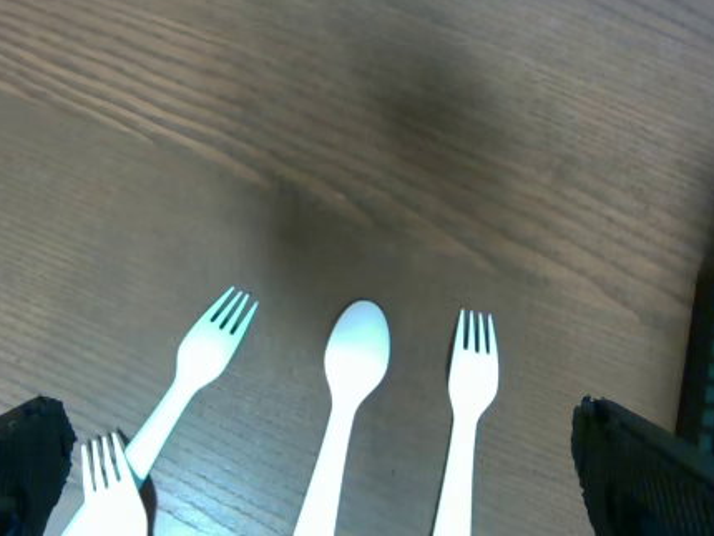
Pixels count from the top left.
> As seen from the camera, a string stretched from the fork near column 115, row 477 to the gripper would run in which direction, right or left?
Right.
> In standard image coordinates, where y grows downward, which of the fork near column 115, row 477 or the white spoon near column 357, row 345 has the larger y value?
The fork.
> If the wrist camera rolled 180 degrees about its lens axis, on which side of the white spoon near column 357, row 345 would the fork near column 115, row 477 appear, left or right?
Right.
